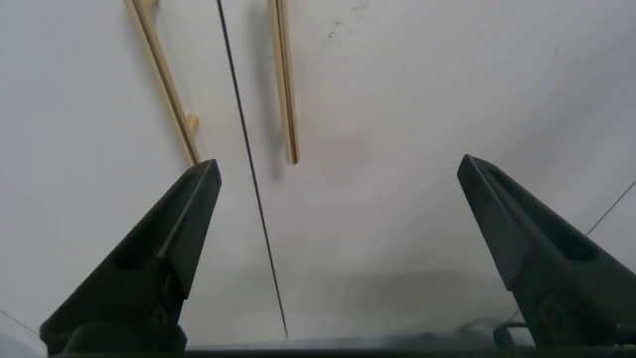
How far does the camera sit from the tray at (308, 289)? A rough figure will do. Tray not found
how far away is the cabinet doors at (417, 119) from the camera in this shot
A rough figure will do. Roughly 0.25 m
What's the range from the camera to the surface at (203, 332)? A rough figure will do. Roughly 0.53 m
